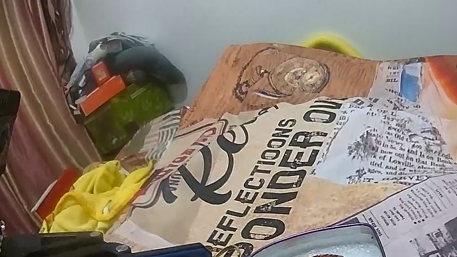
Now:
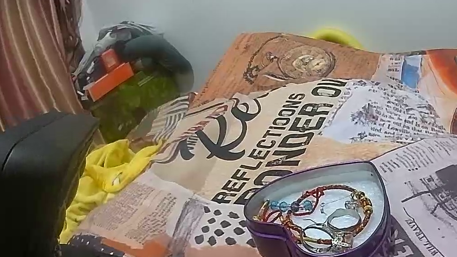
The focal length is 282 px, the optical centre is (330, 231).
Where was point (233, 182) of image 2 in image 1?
[219, 232]
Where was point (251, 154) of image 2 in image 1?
[238, 197]
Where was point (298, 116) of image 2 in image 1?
[288, 147]
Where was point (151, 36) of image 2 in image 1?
[142, 47]
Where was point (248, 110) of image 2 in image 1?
[234, 140]
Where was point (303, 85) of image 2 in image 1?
[294, 108]
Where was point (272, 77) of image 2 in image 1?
[262, 94]
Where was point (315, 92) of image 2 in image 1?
[307, 117]
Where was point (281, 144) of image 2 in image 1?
[270, 185]
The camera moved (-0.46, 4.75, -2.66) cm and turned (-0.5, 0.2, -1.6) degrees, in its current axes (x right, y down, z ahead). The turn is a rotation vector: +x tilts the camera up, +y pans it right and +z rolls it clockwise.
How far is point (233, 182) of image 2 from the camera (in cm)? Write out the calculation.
In image 1: (219, 232)
Lens distortion: too large to triangulate
Depth ≈ 27.7 cm
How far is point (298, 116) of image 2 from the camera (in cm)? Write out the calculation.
In image 1: (288, 147)
Lens distortion: too large to triangulate
Depth ≈ 33.7 cm
